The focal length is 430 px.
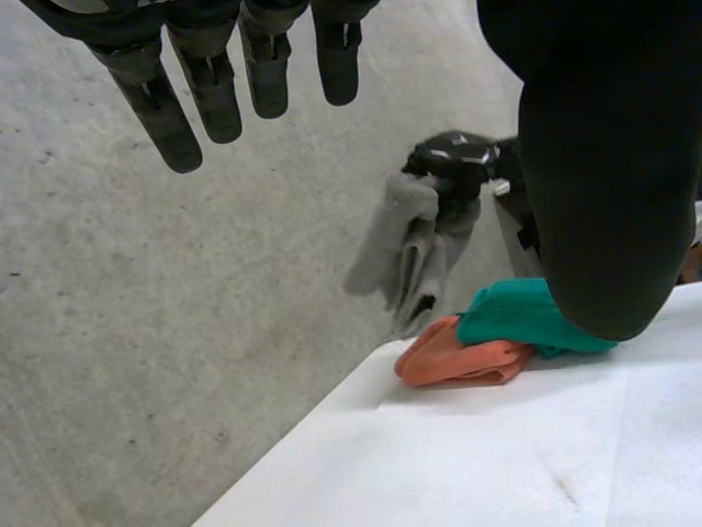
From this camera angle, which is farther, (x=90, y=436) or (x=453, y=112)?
(x=453, y=112)

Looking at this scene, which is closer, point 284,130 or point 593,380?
point 593,380

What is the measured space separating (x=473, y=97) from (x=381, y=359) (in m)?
1.361

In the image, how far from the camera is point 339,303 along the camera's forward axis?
96.1 cm

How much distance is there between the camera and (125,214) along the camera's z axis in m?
0.670

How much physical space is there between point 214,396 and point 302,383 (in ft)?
0.603

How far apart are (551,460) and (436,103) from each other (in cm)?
136.5

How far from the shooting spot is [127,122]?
0.708m

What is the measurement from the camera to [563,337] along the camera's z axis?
534mm

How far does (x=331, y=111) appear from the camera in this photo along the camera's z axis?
108.9 cm

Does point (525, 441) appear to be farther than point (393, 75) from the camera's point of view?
No

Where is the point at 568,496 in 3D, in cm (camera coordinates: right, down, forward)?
(18.9, 20.0, 37.2)

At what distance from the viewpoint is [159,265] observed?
69.0 centimetres

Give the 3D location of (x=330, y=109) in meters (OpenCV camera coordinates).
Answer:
(-0.054, -0.399, 1.086)

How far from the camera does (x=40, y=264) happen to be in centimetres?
57.3

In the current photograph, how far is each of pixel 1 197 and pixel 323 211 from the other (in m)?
0.584

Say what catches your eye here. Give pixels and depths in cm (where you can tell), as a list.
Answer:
- grey concrete wall (133, 309): 64.5 cm
- grey fuzzy knitted cloth (405, 250)

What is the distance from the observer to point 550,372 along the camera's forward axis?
56.6cm
